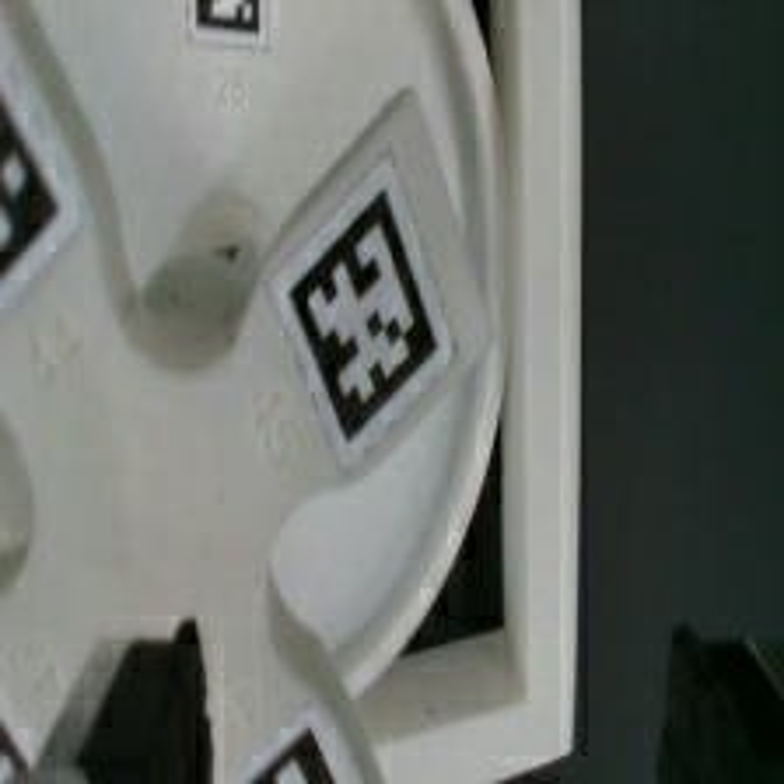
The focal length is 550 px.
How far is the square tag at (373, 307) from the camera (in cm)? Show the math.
Actual span: about 2.7 cm
Opposite edges: (290, 341), (433, 284)
Apparent span = sqrt((433 - 290)^2 + (341 - 284)^2) = 154 px
Distance = focal length * actual span / apparent span = 550 * 2.7 / 154 = 9.6 cm
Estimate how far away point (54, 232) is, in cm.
9.0
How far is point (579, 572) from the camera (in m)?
0.253
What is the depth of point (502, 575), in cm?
24.6
